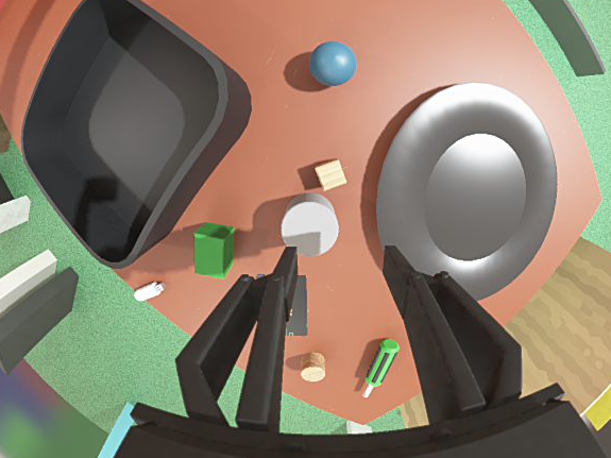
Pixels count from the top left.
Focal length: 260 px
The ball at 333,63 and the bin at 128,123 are 21.7 cm apart.
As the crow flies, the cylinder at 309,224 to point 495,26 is 30.4 cm.
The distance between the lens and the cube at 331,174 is 21.7 cm.
